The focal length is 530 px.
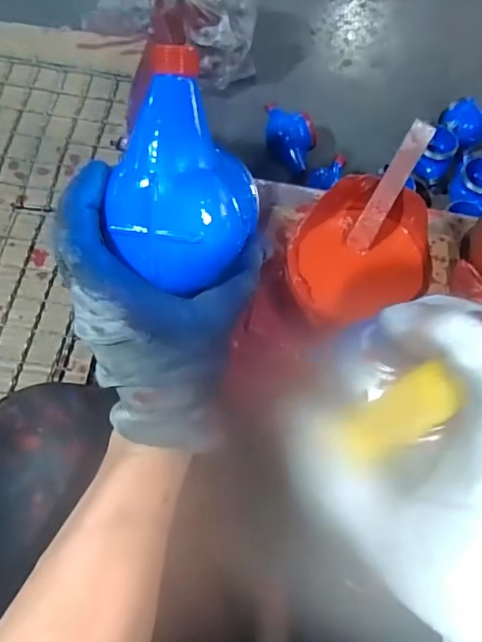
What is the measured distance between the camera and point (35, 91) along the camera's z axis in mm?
666

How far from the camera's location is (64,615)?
282mm

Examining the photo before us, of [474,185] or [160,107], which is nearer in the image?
[160,107]

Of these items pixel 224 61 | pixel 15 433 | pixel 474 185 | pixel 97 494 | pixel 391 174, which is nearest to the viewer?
pixel 97 494

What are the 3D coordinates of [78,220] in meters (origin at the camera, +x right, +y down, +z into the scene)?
(-0.082, -0.051, 0.273)

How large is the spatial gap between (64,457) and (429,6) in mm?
1419

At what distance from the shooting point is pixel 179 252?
0.928 ft

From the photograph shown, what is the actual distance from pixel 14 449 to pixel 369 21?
1244 mm

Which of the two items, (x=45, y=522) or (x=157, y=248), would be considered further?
(x=45, y=522)

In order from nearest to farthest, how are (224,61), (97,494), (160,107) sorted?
1. (160,107)
2. (97,494)
3. (224,61)

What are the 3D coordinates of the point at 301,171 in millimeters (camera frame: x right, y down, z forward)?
(116, -286, 1015)

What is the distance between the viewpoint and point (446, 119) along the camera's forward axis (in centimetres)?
101.0

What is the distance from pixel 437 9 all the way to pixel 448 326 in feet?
4.706

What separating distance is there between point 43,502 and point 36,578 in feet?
0.142

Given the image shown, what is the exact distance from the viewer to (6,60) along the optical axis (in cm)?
67.8

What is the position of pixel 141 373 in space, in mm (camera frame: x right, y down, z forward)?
(-55, 29, 296)

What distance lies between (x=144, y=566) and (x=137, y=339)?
0.130 m

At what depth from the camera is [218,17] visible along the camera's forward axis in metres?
0.954

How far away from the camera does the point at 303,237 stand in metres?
0.599

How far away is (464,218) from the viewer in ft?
2.386

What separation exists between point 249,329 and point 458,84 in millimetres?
948

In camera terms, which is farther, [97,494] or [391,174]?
[391,174]

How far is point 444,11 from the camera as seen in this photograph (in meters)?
1.306
